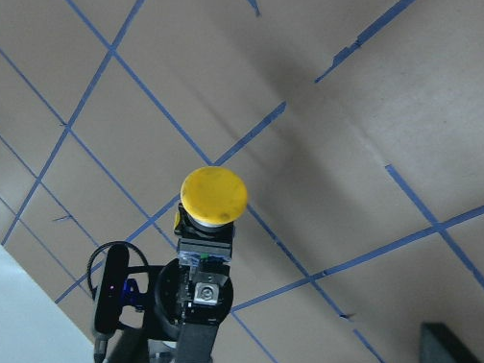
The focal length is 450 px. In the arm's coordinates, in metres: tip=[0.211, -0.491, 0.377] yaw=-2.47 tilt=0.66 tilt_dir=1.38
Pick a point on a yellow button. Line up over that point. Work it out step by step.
Yellow button: pixel (213, 193)
Spot straight below the gripper: (454, 67)
Gap right in the picture: about -0.188 m
Gap up in the picture: about -0.113 m
Picture right, in the arm's axes = (cos(yaw), sin(yaw)) = (cos(-2.47), sin(-2.47)) = (-0.783, -0.622)
Picture up, in the arm's axes = (-sin(yaw), cos(yaw)) = (0.622, -0.783)
Move = gap right * picture right + gap up * picture up = -0.188 * (-0.783, -0.622) + (-0.113) * (0.622, -0.783) = (0.077, 0.205) m
Target = tip + move = (0.211, -0.491) + (0.077, 0.205) = (0.288, -0.286) m
Length of the move = sqrt(0.077^2 + 0.205^2) = 0.219 m
Lined up before moving (within 0.02 m)? 0.219 >= 0.02, so no
